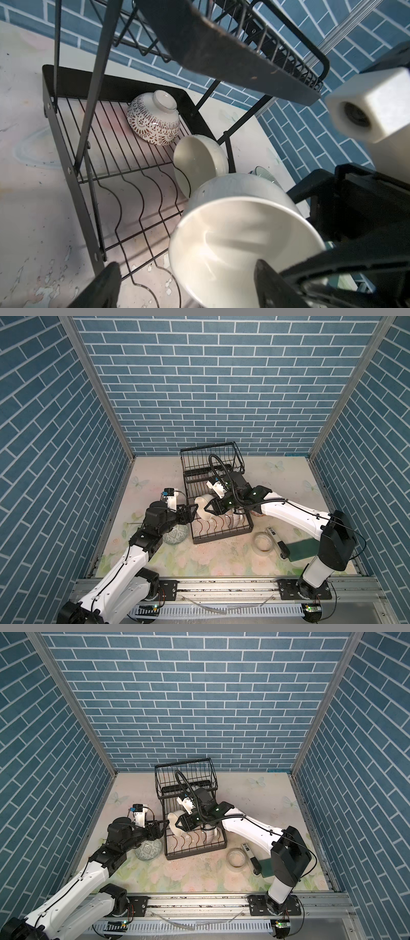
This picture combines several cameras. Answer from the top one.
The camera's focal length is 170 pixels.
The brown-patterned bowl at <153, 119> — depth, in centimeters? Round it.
Around 31cm.

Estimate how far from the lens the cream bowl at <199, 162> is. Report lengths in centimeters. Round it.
Approximately 31cm.

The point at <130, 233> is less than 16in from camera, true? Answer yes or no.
Yes.

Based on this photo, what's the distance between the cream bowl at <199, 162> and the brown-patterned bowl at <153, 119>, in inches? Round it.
It comes to 4in.

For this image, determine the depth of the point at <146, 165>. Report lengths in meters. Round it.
The depth is 0.32m.

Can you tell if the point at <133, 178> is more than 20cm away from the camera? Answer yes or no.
Yes.

